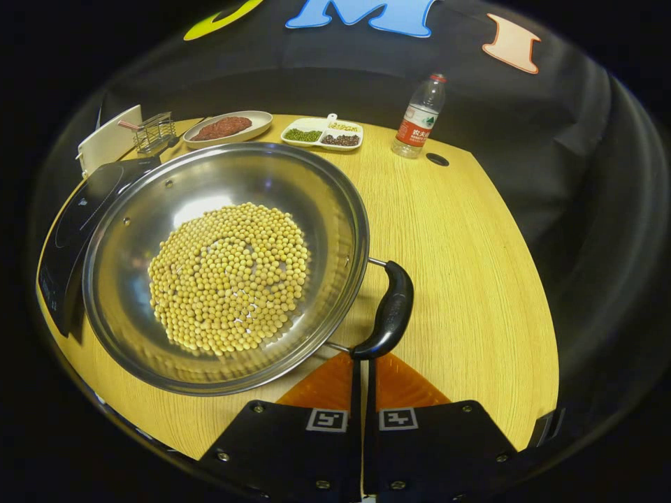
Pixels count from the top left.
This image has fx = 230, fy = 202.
1. Range to the spot at [228, 297] (cm)? Return JSON.
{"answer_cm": 17.9}
2. Which is more close to camera, the spot at [372, 133] or the spot at [246, 351]? Return JSON.
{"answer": "spot at [246, 351]"}
3. The spot at [466, 231] further away than the spot at [491, 209]? Return JSON.
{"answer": false}
